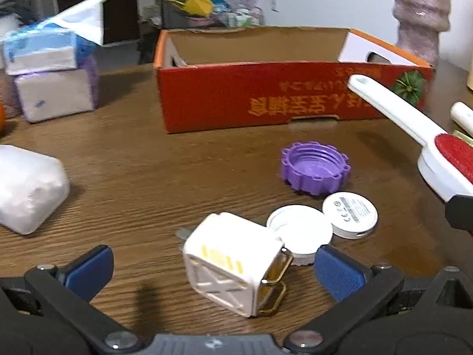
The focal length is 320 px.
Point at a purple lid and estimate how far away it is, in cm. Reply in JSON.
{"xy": [330, 171], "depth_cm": 24.2}
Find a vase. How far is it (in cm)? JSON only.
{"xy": [422, 8], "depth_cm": 47.0}
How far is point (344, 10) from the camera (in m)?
1.131
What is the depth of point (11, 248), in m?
0.198
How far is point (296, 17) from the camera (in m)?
1.528
